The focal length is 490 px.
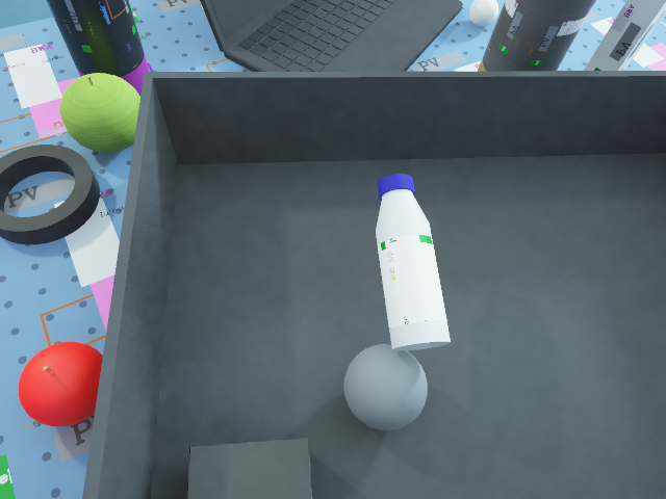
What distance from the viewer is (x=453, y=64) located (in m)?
0.663

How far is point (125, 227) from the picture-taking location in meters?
0.355

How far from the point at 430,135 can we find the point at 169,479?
412mm

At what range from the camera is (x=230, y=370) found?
1.394 feet

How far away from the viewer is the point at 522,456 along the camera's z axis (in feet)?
1.334

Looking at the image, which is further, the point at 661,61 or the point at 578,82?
the point at 661,61

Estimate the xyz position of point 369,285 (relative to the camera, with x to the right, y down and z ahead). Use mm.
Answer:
(36, 35, 478)

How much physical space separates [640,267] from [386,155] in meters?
0.293

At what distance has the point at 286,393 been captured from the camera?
1.373 ft

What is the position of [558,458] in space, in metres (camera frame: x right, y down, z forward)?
(0.187, 0.174, 0.408)

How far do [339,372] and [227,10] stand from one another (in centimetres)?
46.3

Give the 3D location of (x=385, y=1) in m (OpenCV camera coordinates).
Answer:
(0.075, -0.356, 0.704)

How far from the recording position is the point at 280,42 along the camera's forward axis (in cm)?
64.0

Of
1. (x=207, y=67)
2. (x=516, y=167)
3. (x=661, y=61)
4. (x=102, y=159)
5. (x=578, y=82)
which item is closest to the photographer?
(x=578, y=82)

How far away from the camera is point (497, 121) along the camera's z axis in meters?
0.526

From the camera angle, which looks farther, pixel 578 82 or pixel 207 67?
pixel 207 67

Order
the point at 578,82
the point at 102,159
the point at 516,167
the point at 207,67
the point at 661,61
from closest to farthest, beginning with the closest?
1. the point at 578,82
2. the point at 102,159
3. the point at 516,167
4. the point at 207,67
5. the point at 661,61

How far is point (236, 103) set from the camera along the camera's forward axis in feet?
1.543

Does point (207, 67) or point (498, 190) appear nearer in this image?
point (498, 190)

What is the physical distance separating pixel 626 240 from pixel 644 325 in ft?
0.327

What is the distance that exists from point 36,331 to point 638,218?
24.46 inches

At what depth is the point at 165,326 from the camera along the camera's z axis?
1.446 ft
